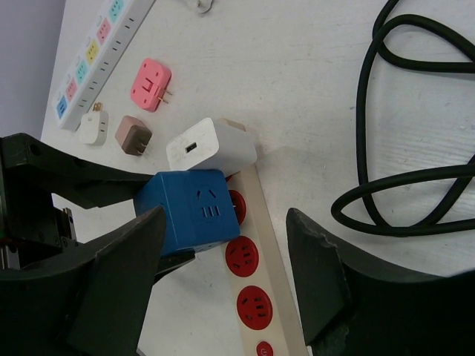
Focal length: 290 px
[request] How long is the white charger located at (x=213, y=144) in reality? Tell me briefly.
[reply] At full length, the white charger located at (x=213, y=144) measures close to 7.5 cm.
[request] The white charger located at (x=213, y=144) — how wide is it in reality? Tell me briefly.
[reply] To grasp the white charger located at (x=213, y=144), the gripper must open about 3.9 cm.
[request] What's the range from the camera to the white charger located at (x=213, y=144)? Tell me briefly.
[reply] The camera is separated from the white charger located at (x=213, y=144) by 21.8 cm.
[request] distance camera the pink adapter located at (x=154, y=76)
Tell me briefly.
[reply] The distance between the lens and the pink adapter located at (x=154, y=76) is 39.1 cm.
